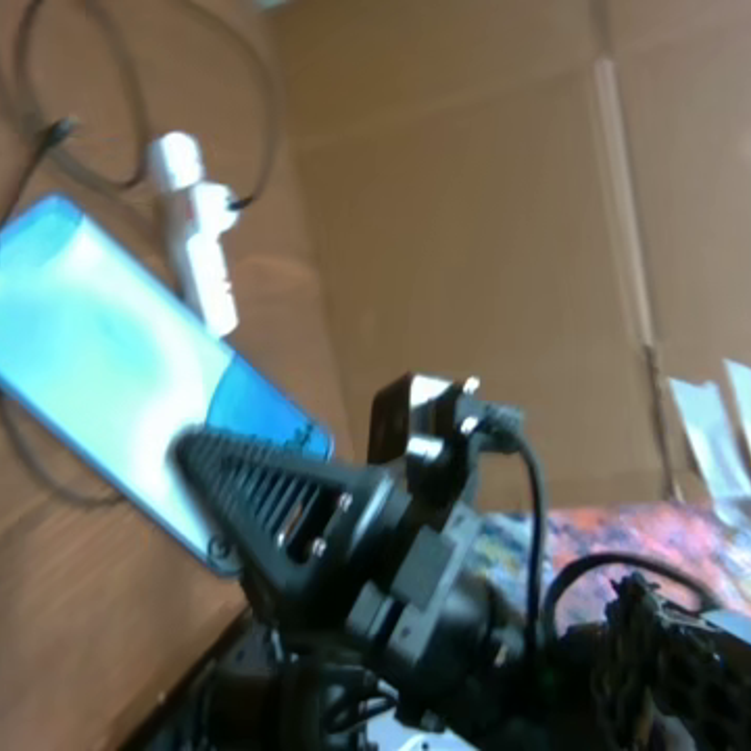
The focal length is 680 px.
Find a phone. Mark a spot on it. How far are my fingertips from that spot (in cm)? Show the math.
Where the fingertips would meet: pixel (281, 616), depth ≈ 9.5 cm
Phone: pixel (46, 305), depth ≈ 25.5 cm
Ahead = object depth − fingertip depth = 25.5 − 9.5 = 16.0 cm
Right of the fingertips ≈ -9.0 cm
Down from the fingertips ≈ -6.1 cm
Straight-line distance = √(ahead² + right² + down²) = √(16.0² + (-9.0)² + (-6.1)²) = 19.3 cm
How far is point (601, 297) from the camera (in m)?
0.924
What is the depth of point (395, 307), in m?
1.030
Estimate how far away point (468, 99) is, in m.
0.942
